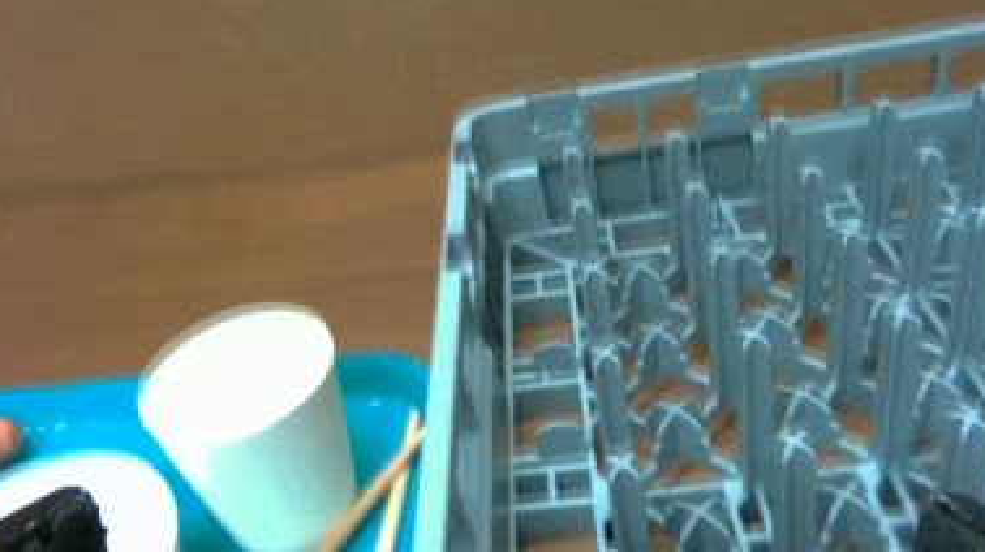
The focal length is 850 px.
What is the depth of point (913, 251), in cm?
39.9
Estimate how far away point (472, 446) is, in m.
0.30
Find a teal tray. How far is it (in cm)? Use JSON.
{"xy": [76, 415], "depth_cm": 46.5}
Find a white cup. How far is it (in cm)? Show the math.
Position in the image: (238, 397)
Opposite edges: (198, 326), (340, 512)
Span in pixels = √((340 - 198)² + (512 - 326)²) = 234 px
Physical span ≈ 10.0 cm
Depth = focal length × physical span / span in pixels = 850 × 10.0 / 234 = 36.3 cm
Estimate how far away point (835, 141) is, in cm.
46.6
